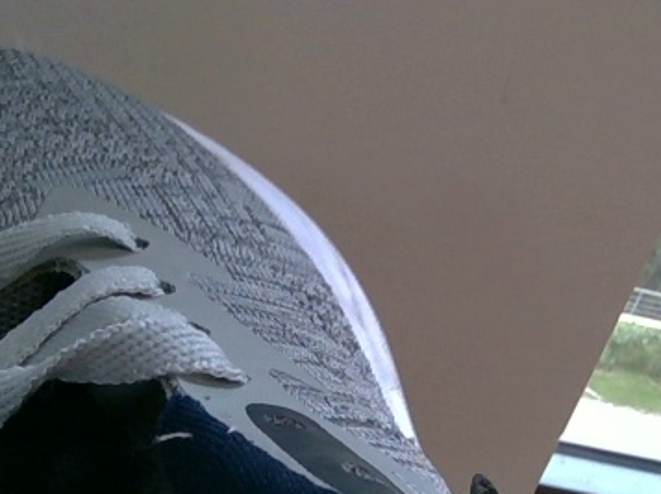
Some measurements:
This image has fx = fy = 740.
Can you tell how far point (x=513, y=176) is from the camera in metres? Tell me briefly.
Looking through the camera, point (x=513, y=176) is about 0.432 metres away.
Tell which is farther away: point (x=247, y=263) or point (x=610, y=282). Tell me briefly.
Of point (x=247, y=263) and point (x=610, y=282), the one farther from the camera is point (x=610, y=282).
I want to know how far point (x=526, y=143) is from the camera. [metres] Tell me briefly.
From the viewpoint of this photo, point (x=526, y=143) is 0.421 metres away.
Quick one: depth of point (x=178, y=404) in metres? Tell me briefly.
The z-distance from the camera to point (x=178, y=404) is 0.077 metres.
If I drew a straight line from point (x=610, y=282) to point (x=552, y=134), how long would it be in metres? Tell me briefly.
In the real scene, point (x=610, y=282) and point (x=552, y=134) are separated by 0.108 metres, point to point.
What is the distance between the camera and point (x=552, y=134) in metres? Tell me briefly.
From where the picture was taken, point (x=552, y=134) is about 0.416 metres away.
